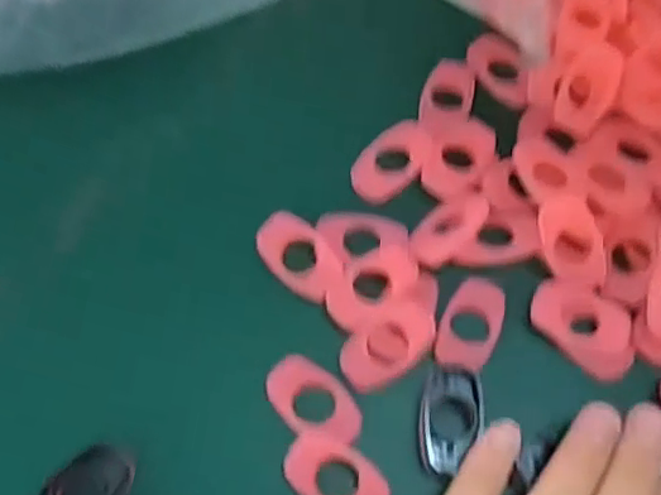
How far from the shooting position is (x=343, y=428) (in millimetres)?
228

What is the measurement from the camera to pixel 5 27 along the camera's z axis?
10.36 inches

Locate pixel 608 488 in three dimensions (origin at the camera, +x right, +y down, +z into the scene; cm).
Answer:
(7.9, 6.8, 20.7)

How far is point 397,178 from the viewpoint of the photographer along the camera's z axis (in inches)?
10.33

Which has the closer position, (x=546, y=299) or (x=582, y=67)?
(x=546, y=299)

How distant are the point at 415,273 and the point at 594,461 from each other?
0.080 meters

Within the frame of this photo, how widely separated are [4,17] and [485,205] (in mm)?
180

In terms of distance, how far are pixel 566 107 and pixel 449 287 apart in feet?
0.276

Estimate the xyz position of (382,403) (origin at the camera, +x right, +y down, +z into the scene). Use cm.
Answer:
(1.6, 4.9, 23.2)

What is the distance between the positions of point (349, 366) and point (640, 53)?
0.512 ft

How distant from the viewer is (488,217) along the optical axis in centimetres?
25.6

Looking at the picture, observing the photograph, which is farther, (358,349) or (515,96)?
(515,96)

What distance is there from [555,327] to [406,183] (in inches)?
2.80

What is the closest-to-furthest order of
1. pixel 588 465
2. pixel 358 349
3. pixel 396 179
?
pixel 588 465
pixel 358 349
pixel 396 179

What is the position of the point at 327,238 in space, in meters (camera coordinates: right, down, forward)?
(-0.001, -0.003, 0.252)

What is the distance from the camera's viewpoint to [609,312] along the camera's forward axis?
24.3cm

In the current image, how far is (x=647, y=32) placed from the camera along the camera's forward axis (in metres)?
0.273

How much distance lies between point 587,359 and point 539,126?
0.089 metres

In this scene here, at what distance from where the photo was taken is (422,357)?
237mm

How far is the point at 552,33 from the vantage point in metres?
0.277

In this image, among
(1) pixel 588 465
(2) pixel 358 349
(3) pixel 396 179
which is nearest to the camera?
(1) pixel 588 465

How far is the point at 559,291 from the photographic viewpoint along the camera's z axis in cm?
24.5

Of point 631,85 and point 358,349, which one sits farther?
point 631,85
